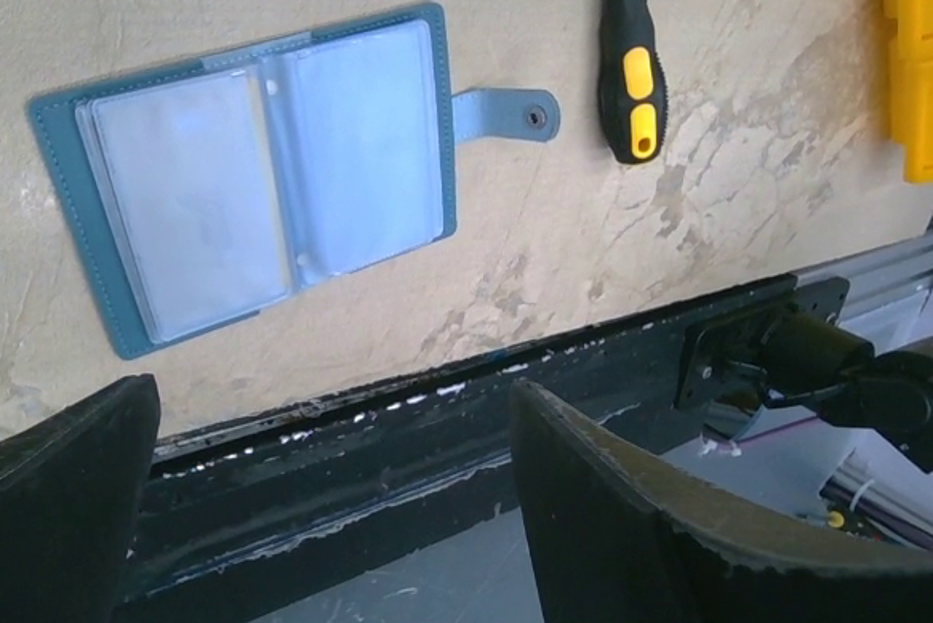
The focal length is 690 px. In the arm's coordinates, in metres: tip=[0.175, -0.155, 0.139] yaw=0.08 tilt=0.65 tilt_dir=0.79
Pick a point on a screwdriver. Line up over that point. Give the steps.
Screwdriver: pixel (632, 87)
Spot straight below the gripper: (169, 218)
Error right in the picture ≈ 0.215 m
Error up in the picture ≈ 0.033 m
Picture right, in the arm's axes = (cos(yaw), sin(yaw)) = (cos(0.08), sin(0.08)) = (0.997, 0.080)
Picture up, in the arm's axes = (-sin(yaw), cos(yaw)) = (-0.080, 0.997)
Move = error right × picture right + error up × picture up = 0.215 × (0.997, 0.080) + 0.033 × (-0.080, 0.997) = (0.212, 0.050) m
Goal = tip + move = (0.175, -0.155) + (0.212, 0.050) = (0.387, -0.105) m
Length of the move = √(0.212² + 0.050²) = 0.218 m
Lined up to begin with (within 0.02 m)? 0.218 ≥ 0.02, so no
